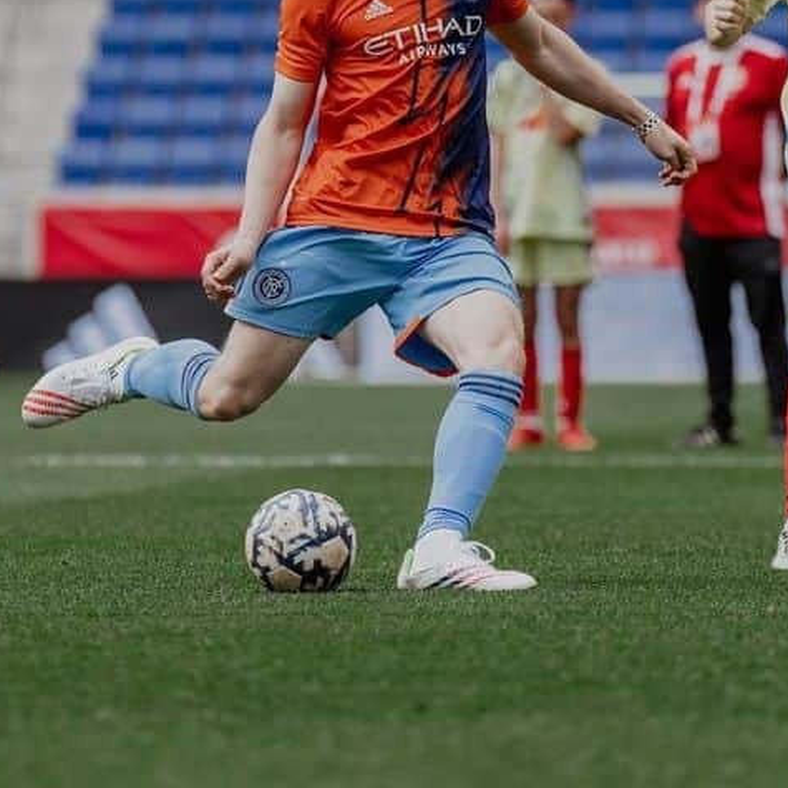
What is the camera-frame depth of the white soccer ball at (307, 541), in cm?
1274.2
